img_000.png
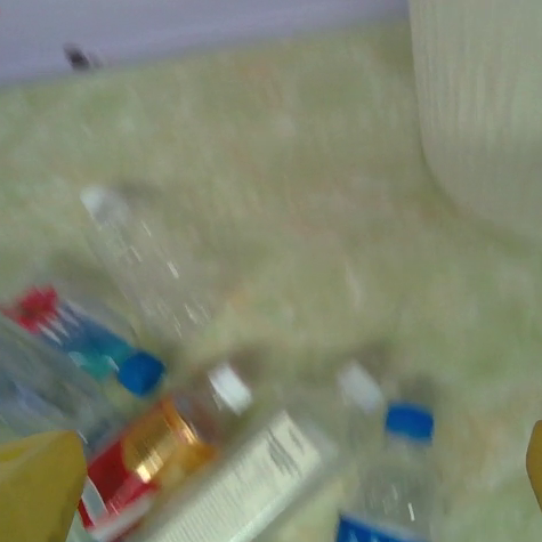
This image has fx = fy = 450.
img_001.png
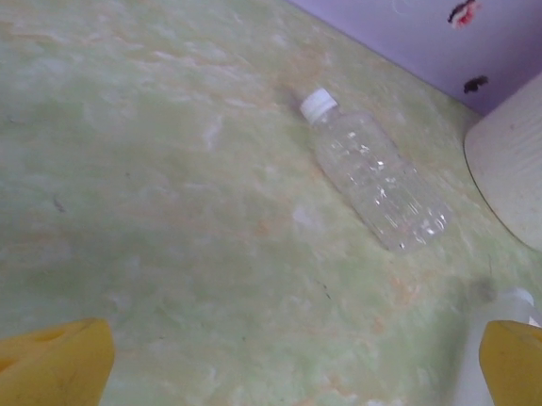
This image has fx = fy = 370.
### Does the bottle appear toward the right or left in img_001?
right

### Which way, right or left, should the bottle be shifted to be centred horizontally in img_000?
right

